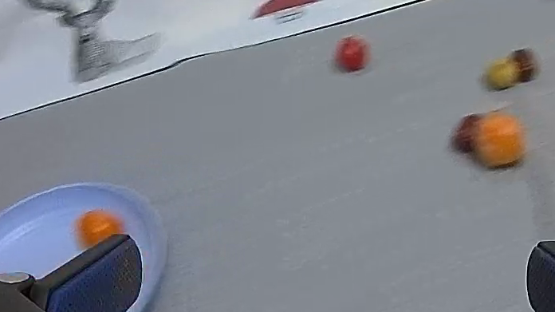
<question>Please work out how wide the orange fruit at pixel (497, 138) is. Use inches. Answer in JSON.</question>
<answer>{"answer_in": 1.5}</answer>
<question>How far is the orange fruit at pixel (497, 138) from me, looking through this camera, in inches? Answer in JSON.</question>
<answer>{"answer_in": 16.4}</answer>
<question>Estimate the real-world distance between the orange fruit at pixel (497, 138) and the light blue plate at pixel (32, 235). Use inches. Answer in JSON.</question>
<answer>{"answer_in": 14.9}</answer>
